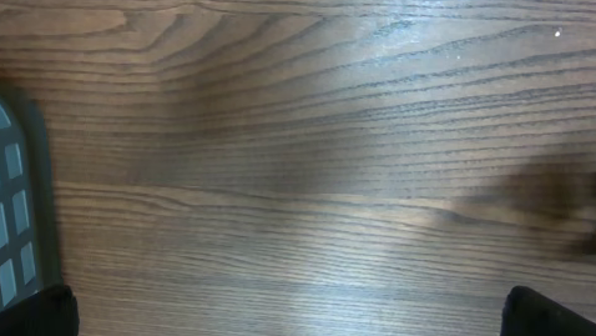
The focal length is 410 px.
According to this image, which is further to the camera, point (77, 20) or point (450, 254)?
point (450, 254)

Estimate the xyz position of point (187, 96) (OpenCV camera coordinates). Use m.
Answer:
(-0.076, -0.049, 0.276)

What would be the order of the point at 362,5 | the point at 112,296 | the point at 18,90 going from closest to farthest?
the point at 362,5 → the point at 18,90 → the point at 112,296

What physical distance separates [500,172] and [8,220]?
31.6 cm

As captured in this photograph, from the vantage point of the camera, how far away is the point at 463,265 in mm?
301

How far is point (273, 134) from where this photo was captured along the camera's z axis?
0.920 feet

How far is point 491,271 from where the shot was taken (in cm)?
30.2

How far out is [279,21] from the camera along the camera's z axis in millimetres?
260

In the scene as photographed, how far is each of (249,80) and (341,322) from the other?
0.648 feet

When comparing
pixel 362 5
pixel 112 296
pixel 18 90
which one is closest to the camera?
pixel 362 5

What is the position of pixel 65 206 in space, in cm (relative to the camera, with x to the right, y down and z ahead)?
(-17.8, 3.0, 30.3)

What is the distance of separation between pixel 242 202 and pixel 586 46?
246 millimetres

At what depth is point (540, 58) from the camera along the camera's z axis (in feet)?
0.852

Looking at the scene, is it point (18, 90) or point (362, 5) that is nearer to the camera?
point (362, 5)

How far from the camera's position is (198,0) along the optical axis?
25.9cm

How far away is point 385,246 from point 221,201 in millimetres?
125

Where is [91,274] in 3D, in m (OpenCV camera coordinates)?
(-0.165, 0.085, 0.318)

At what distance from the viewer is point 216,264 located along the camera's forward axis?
31.0 cm

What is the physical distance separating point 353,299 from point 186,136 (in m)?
0.175

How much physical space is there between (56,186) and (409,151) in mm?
260

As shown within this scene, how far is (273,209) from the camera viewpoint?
0.970 feet

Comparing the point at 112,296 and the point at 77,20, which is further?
the point at 112,296

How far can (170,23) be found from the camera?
0.263 meters
